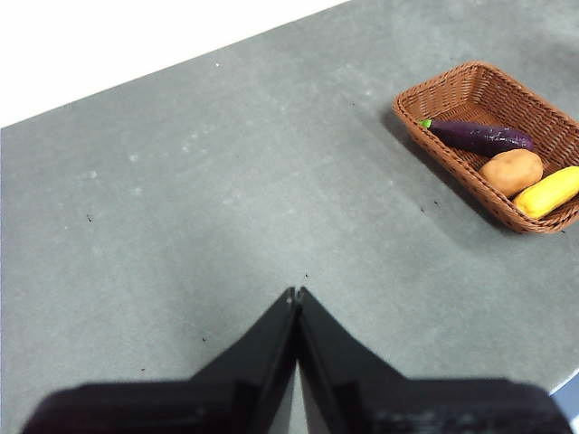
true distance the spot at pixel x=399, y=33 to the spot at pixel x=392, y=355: 64 centimeters
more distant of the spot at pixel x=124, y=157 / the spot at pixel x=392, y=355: The spot at pixel x=124, y=157
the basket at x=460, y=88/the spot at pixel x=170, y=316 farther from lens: The basket at x=460, y=88
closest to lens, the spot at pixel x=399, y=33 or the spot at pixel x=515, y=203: The spot at pixel x=515, y=203
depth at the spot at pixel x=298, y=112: 70 centimeters
